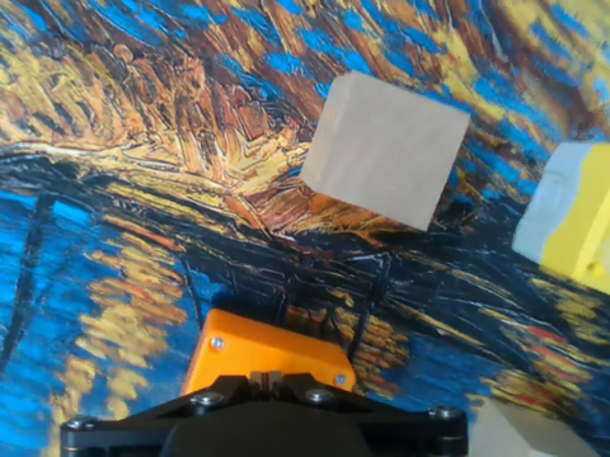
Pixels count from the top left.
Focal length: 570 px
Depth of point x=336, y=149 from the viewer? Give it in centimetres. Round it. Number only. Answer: 27
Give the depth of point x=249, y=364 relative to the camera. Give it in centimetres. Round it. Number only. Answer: 28
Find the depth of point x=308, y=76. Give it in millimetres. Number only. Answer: 314
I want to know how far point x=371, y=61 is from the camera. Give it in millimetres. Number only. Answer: 317
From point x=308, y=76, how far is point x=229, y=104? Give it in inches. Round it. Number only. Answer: 2
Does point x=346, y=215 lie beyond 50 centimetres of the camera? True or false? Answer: False
